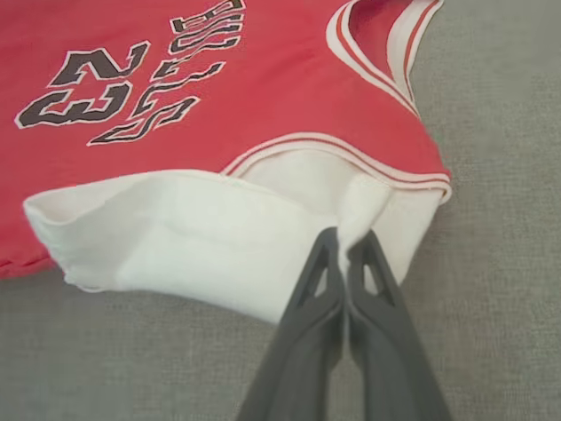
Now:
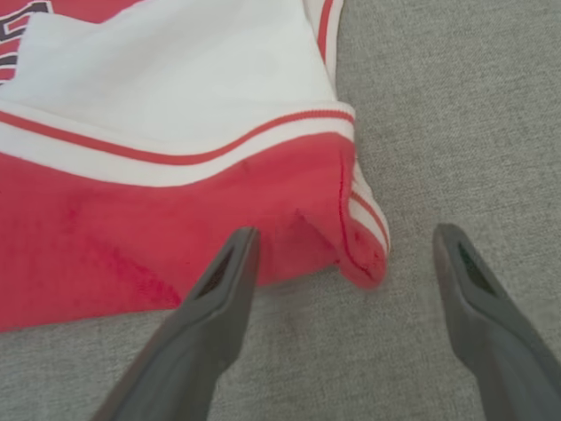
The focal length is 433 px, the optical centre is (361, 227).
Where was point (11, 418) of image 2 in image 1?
[168, 354]
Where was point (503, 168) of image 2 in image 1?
[505, 253]
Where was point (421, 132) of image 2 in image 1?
[454, 218]
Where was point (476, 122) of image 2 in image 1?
[493, 217]
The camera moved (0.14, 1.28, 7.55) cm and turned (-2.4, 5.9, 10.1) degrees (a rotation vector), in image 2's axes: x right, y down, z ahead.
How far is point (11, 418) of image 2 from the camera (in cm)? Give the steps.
Match in image 1: (168, 354)
Lens distortion: too large to triangulate
Estimated depth ≈ 12.6 cm
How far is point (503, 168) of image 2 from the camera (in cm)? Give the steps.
Match in image 1: (505, 253)
Lens distortion: small
Without the rotation = (505, 253) rotated by (2.4, -5.9, -10.1) degrees = (458, 213)
Disparity in x = 458 - 503 = -45 px
Pixels from centre = 458 - 361 = 97 px
Depth = (focal length · move right - pixels from centre · move ahead) / disparity = (433 · 0.14 - 97 · 7.55) / (-45) = (60.62 - 732.35) / (-45) = -671.73 / (-45) = 14.9 cm
